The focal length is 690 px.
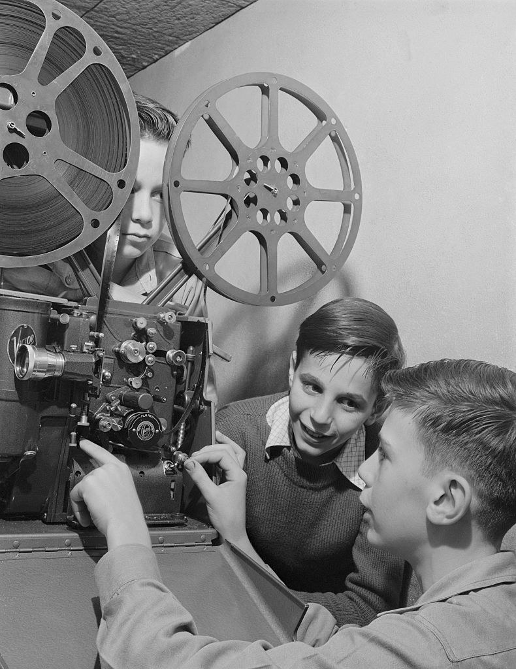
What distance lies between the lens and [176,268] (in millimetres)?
1399

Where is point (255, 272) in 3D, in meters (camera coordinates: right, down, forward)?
(-0.01, -0.21, 2.35)

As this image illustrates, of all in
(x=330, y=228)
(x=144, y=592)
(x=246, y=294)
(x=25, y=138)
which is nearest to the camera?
(x=144, y=592)

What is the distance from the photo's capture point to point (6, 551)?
1048 millimetres

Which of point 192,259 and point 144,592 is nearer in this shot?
point 144,592

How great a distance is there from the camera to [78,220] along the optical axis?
1252mm

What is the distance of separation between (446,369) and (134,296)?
0.68 m

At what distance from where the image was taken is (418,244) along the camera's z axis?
1780mm

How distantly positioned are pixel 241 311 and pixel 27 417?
137cm

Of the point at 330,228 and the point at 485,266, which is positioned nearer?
the point at 485,266

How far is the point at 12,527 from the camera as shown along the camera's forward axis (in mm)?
1123

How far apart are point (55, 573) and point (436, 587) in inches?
22.2

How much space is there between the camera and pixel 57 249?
1.22 meters

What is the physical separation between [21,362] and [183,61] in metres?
2.01

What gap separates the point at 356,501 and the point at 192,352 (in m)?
0.54

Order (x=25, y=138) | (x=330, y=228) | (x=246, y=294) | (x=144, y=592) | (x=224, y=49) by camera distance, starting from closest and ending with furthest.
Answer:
1. (x=144, y=592)
2. (x=25, y=138)
3. (x=246, y=294)
4. (x=330, y=228)
5. (x=224, y=49)

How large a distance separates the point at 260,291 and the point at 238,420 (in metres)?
0.34

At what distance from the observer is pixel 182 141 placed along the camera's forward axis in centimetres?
134

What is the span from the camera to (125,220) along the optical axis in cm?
146

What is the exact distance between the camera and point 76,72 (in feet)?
4.00

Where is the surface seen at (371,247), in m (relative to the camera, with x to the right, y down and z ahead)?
(0.32, -0.24, 1.92)

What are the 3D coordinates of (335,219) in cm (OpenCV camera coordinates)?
(23, -34, 203)

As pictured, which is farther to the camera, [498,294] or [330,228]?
[330,228]
